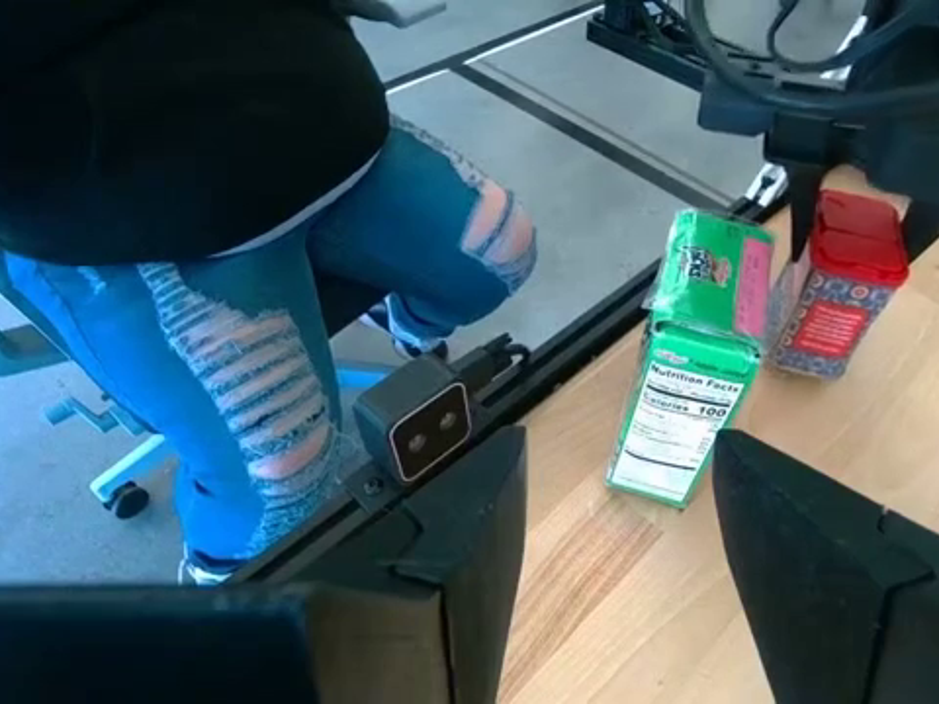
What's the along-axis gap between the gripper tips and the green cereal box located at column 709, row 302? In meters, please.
0.130 m.
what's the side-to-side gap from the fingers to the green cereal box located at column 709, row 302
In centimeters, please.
4.2 cm right.
